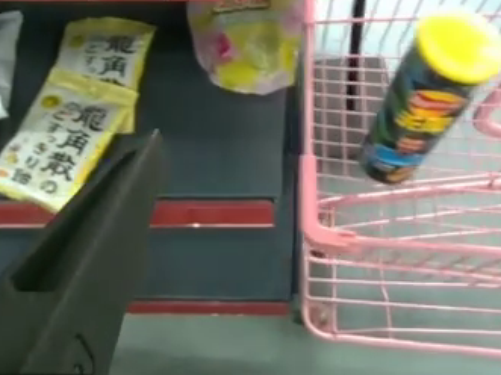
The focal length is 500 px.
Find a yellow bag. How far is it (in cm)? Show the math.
Position in the image: (49, 158)
Edge pixels: (22, 200), (98, 80)
Span in the image = sqrt((98 - 22)**2 + (200 - 80)**2) = 142 px
Real span ~ 18.9 cm
Distance = focal length * real span / span in the image = 500 * 18.9 / 142 = 66.5 cm
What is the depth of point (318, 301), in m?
0.972
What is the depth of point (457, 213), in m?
1.131
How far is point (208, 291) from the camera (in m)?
0.982
